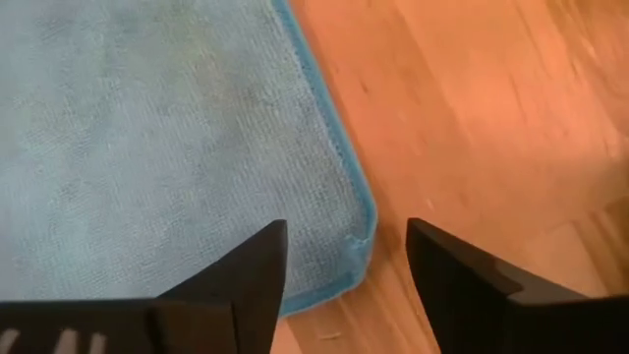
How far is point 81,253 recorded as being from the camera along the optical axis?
13.2cm

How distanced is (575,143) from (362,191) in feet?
0.245

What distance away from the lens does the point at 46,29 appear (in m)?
0.137

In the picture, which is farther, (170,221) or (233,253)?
(170,221)

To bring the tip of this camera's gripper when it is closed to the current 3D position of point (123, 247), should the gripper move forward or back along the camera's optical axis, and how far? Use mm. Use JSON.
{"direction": "forward", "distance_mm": 21}

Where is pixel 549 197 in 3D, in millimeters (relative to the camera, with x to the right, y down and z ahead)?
(80, 7, 109)

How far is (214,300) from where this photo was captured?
0.188 ft

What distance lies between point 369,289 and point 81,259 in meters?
0.120

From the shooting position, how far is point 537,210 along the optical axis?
0.109 metres

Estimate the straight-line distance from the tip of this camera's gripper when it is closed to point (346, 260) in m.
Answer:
0.015

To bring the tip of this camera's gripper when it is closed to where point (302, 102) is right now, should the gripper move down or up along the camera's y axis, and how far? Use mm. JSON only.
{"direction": "up", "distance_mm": 47}

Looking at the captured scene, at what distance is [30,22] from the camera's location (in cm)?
13.8

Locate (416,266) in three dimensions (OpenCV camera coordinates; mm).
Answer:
(29, 27, 97)

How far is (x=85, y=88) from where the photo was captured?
134 millimetres

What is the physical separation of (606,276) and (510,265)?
0.066 metres

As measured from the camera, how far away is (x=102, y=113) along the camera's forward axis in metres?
0.133

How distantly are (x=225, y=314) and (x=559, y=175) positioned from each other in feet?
0.378

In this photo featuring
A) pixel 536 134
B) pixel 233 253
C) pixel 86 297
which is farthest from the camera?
pixel 86 297

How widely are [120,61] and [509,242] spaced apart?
167mm

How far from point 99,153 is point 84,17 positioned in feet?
0.195

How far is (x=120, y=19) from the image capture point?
0.435ft

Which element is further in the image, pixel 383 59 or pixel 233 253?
pixel 383 59

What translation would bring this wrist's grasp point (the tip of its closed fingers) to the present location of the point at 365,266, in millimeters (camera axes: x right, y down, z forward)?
(6, 14, 8)

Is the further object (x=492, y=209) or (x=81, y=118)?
(x=81, y=118)

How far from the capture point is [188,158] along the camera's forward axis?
0.417 feet

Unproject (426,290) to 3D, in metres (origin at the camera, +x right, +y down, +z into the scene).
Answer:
(0.030, 0.032, 0.090)

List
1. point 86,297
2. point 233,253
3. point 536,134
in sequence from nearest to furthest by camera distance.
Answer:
point 233,253 → point 536,134 → point 86,297
